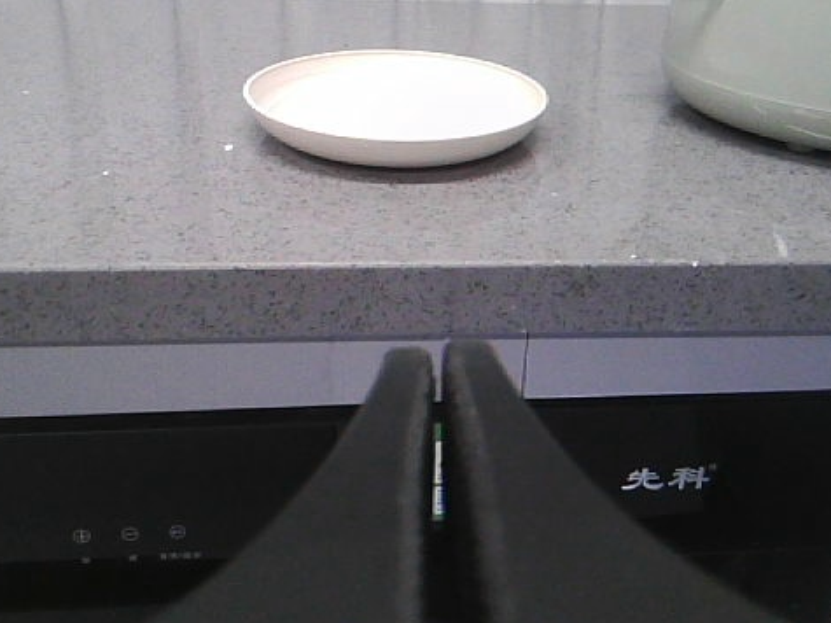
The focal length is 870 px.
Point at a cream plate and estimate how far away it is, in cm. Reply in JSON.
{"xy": [387, 107], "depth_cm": 60.9}
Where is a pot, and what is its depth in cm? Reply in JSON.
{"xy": [826, 44], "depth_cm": 51.4}
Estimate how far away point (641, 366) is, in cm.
45.8
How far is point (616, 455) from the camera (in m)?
0.483
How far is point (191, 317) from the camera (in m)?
0.414
